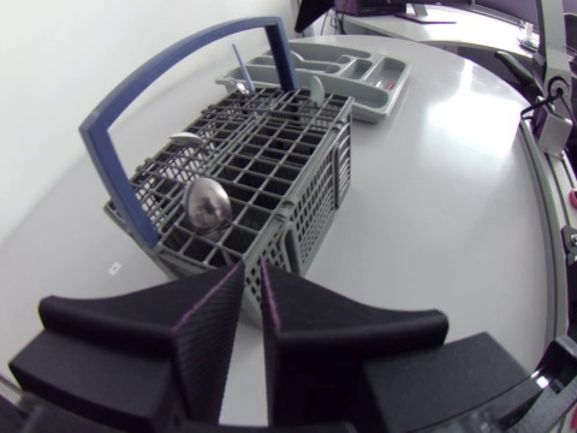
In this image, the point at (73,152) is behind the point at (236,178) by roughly 29.2 centimetres.
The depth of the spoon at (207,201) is 15.3 centimetres.
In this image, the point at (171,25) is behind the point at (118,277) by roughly 31.6 centimetres.
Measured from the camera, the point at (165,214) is 17.6 centimetres away.
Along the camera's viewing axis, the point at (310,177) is 19.5 centimetres out.
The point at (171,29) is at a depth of 61.1 centimetres.
